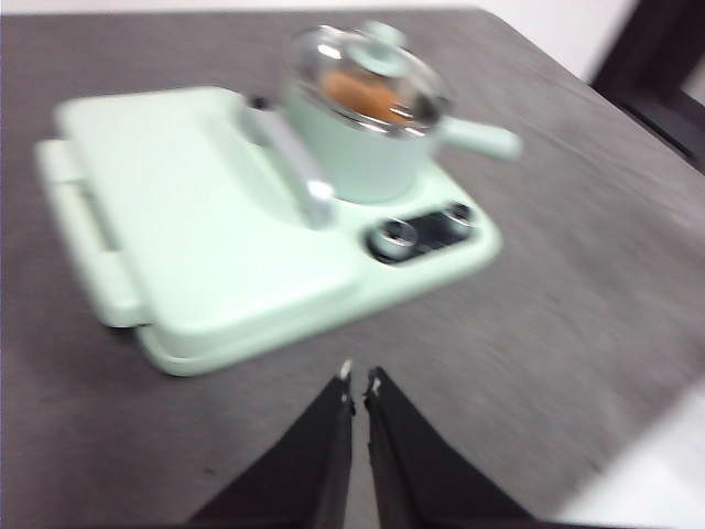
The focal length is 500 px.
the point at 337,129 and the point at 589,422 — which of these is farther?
the point at 589,422

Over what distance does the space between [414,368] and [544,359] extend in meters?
0.140

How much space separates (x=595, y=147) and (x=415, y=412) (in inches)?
32.71

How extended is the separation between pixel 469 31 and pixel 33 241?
852 millimetres

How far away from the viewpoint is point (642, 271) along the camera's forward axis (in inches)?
24.76

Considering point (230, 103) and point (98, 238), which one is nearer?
point (98, 238)

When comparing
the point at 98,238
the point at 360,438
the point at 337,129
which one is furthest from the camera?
the point at 337,129

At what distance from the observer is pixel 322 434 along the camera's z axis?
89mm

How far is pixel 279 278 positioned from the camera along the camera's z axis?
0.360m

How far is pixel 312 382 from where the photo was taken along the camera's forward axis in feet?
1.346

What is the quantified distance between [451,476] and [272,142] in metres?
0.362

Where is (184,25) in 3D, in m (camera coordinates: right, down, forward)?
(-0.247, -0.336, 0.706)

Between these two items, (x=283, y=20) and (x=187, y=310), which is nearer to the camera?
(x=187, y=310)

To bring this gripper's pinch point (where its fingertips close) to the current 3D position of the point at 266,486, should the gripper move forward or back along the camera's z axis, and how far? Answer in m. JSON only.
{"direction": "back", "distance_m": 0.048}

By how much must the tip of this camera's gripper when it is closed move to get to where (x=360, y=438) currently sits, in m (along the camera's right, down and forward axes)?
(-0.001, 0.105, 0.267)

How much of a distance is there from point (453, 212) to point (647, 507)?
0.302 meters

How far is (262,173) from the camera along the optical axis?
426 millimetres

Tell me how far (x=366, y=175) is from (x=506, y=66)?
59.3cm

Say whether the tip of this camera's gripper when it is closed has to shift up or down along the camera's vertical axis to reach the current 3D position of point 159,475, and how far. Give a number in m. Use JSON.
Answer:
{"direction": "down", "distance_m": 0.112}

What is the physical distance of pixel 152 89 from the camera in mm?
596

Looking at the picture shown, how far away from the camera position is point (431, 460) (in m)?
0.081

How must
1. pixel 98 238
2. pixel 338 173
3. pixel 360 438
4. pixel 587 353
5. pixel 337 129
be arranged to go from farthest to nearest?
pixel 587 353
pixel 338 173
pixel 337 129
pixel 360 438
pixel 98 238

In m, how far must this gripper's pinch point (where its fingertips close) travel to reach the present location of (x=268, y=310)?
0.232

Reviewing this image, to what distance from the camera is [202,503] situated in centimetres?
33.5

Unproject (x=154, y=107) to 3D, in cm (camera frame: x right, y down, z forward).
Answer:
(-18.2, -13.9, 44.5)

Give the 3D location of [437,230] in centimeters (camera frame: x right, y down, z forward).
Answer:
(7.4, -3.3, 48.2)

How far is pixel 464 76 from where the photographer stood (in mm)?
843
